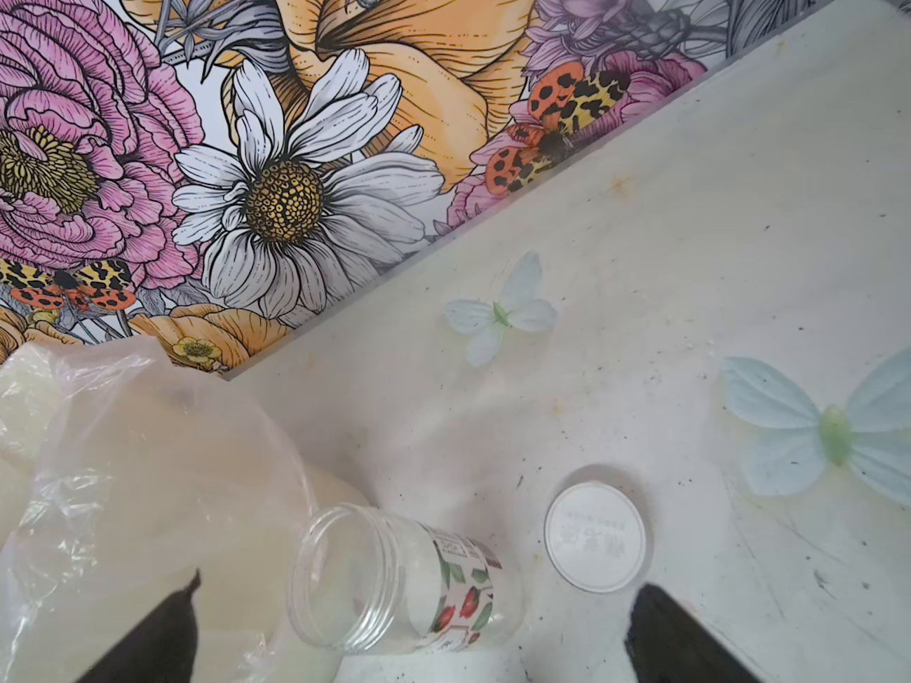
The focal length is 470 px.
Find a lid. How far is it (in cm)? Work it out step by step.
Position in the image: (597, 537)
Endpoints: (550, 560), (640, 515)
Size in pixels = √((640 − 550)² + (560 − 515)²) = 101 px
True size ≈ 6.5 cm
Depth = focal length × true size ÷ size in pixels = 470 × 6.5 ÷ 101 = 30.2 cm
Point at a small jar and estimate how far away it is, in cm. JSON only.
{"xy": [395, 587], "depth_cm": 22.5}
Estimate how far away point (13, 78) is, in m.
0.392
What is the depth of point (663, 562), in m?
0.290
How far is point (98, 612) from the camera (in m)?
0.207
